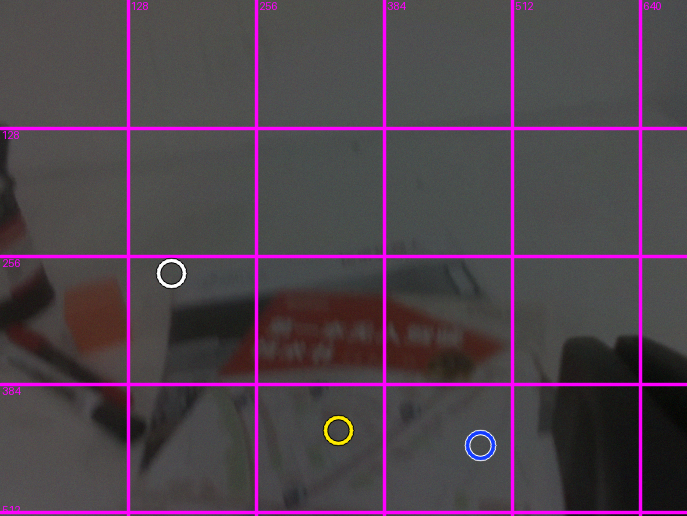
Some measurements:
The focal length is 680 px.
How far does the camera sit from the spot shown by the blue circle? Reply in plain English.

The spot shown by the blue circle sits 32.7cm from the camera.

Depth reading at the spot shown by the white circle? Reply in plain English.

In camera coordinates, the spot shown by the white circle has a depth of 54.7cm.

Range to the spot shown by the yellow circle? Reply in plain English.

The spot shown by the yellow circle appears at a camera distance of 34.2cm.

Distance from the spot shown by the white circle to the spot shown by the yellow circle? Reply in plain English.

As the crow flies, the spot shown by the yellow circle to the spot shown by the white circle is 25.7cm.

